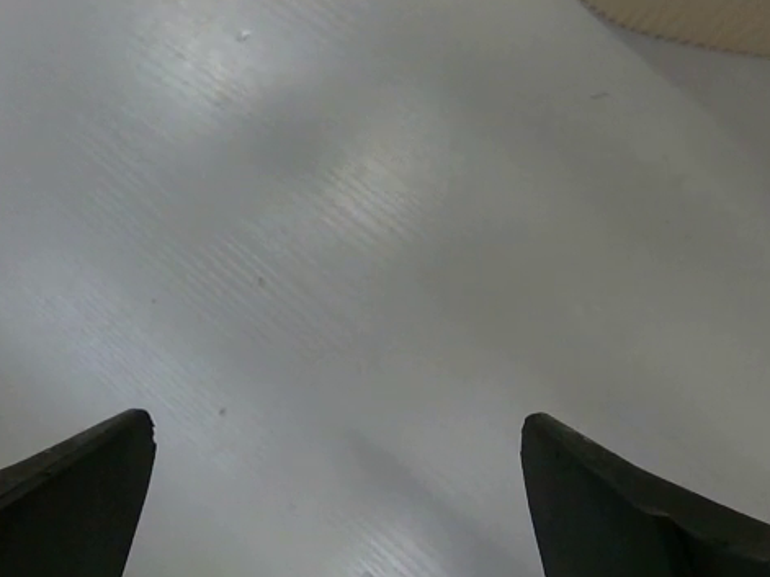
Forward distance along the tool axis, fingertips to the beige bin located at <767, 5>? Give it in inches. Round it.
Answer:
Around 5 inches
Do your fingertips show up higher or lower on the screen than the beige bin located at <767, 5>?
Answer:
Lower
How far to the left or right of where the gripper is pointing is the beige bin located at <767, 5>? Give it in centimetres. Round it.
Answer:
Right: 14 centimetres
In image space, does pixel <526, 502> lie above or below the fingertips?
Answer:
Below
